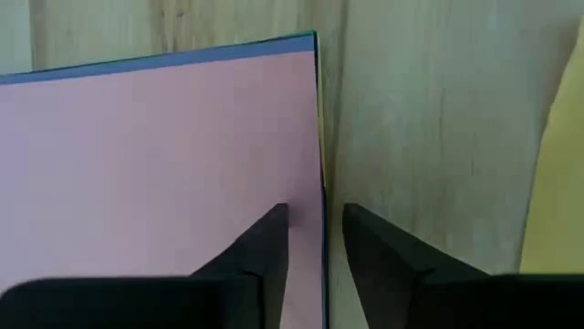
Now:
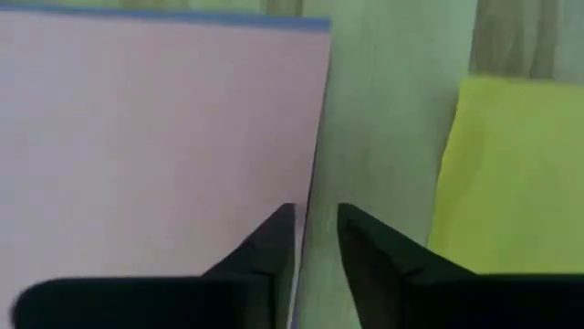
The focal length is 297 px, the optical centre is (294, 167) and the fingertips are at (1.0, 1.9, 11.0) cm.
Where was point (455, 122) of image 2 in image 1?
[568, 70]
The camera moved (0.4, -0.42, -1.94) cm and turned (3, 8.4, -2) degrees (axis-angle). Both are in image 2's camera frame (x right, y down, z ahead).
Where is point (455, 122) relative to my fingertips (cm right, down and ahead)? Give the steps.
In image 1: (568, 70)
Lens distortion: small
Without the rotation = (568, 70) rotated by (-3, -8.4, 2) degrees = (496, 104)
Parallax in x = 496 - 455 = 41 px
Pixels from centre = 496 - 294 = 202 px
Depth = (focal length * move right - pixels from centre * move ahead) / parallax = (297 * 0.4 - 202 * (-1.94)) / 41 = (118.8 - (-391.88)) / 41 = 510.68 / 41 = 12.5 cm
Right of the camera = (x - centre x) * depth / focal length = (455 - 294) * 12.5 / 297 = 6.8 cm
Down from the camera = (y - centre y) * depth / focal length = (122 - 167) * 12.5 / 297 = -1.9 cm
From the fingertips = (right, down, depth) - fingertips = (6.8, -1.9, 12.5) - (1.0, 1.9, 11.0) = (5.8, -3.8, 1.5) cm
Is that point where the fingertips would close? no
